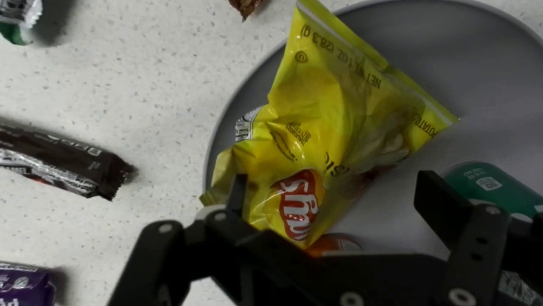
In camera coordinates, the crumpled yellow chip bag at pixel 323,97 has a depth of 155 mm.
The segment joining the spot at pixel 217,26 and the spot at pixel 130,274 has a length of 149 mm.
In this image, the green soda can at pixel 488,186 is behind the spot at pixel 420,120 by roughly 28 mm.
